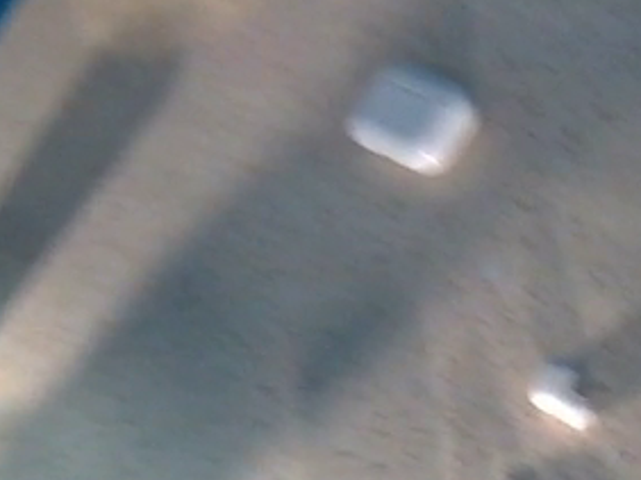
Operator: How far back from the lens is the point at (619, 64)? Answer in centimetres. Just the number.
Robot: 38.8
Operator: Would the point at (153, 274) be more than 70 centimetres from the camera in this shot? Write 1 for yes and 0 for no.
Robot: 0
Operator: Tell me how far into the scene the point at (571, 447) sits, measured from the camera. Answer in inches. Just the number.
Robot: 12.6
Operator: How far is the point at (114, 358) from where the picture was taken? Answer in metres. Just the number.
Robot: 0.472
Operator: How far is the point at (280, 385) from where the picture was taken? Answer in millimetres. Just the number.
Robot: 406
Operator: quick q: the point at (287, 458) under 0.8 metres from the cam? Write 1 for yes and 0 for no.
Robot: 1
